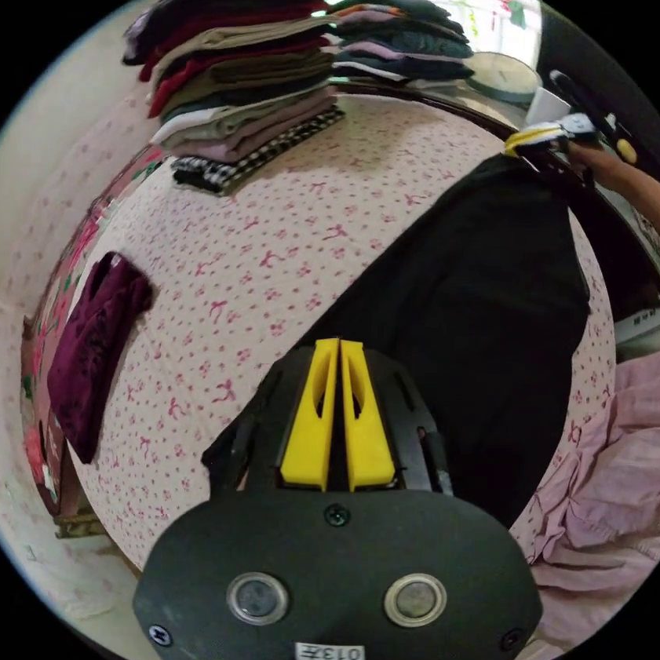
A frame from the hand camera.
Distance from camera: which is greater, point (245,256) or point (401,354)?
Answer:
Point (245,256)
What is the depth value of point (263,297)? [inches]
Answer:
12.8 inches
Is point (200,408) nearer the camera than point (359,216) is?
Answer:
Yes
